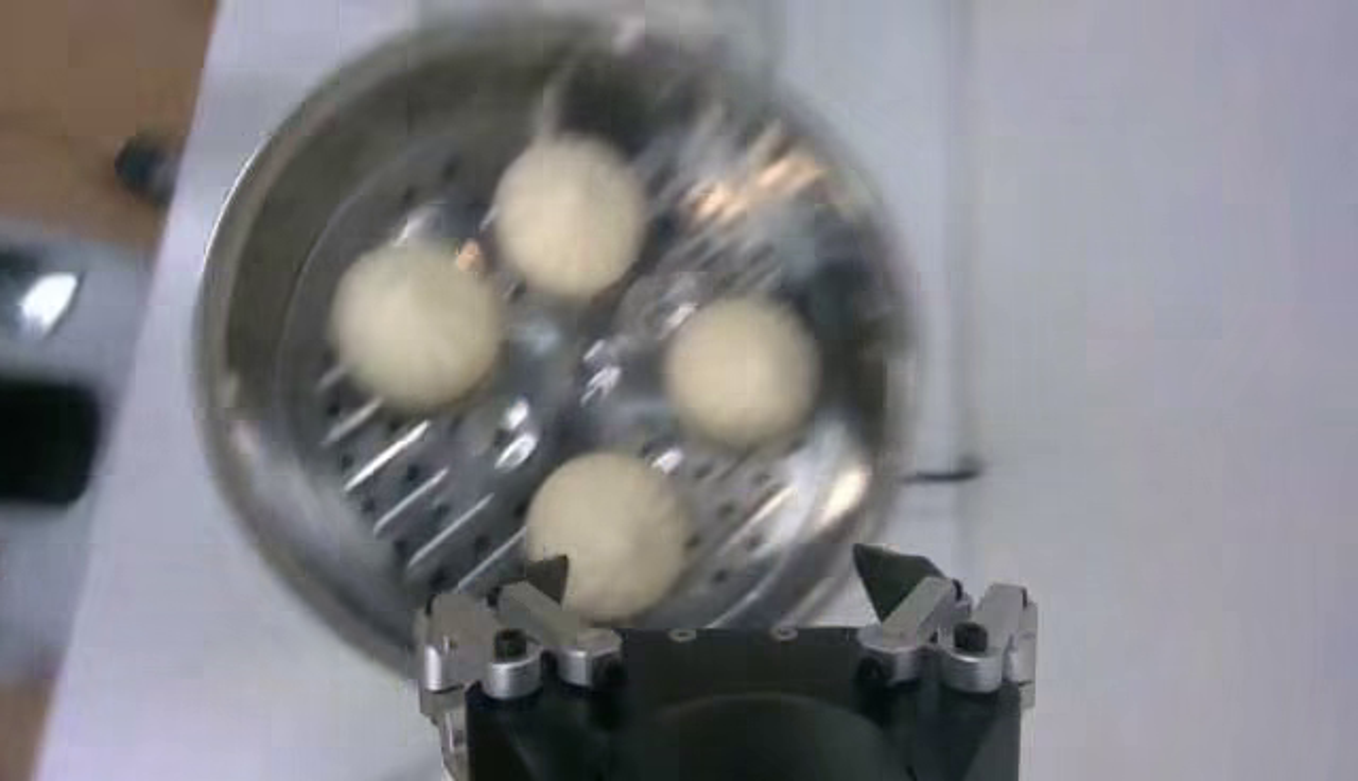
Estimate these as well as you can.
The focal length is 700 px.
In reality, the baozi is 3 inches wide.
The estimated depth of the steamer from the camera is 11 inches.
